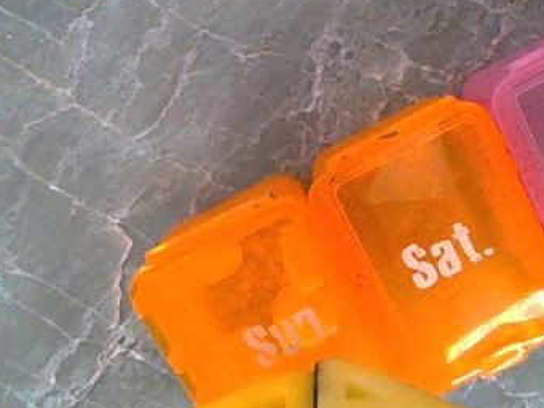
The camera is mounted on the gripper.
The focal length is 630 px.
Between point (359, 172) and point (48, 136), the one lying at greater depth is point (48, 136).
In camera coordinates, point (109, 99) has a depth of 109 mm.
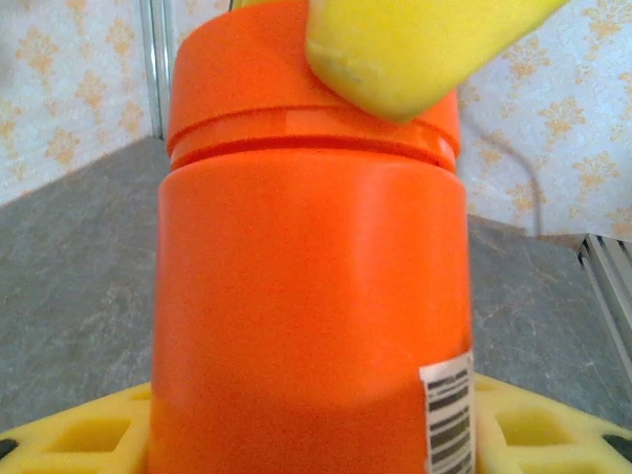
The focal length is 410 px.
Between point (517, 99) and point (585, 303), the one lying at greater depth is point (517, 99).
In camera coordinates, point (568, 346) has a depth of 420 mm.
